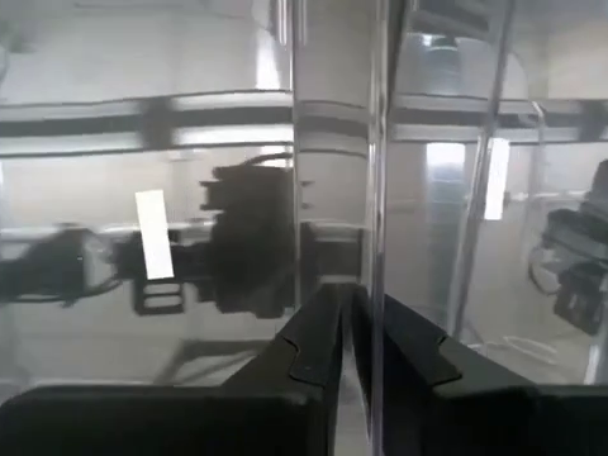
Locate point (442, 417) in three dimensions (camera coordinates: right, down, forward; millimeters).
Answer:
(19, 25, 54)

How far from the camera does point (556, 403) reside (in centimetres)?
3.4

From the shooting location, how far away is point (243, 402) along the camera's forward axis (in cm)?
3.4

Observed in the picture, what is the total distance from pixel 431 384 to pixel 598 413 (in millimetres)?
25

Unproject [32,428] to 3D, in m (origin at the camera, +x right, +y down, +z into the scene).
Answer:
(-0.023, 0.017, 0.035)

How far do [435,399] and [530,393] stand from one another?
0.070ft

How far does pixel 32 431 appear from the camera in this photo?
3.5cm

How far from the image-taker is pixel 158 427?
0.035 metres

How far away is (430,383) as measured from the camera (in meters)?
0.058

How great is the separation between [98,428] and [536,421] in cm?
3.9

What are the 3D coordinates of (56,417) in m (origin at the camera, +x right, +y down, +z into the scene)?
(-0.021, 0.016, 0.034)

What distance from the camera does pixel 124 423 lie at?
0.035 meters

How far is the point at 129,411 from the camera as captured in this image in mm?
34

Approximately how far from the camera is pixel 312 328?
0.251ft

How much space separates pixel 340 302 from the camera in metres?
0.095
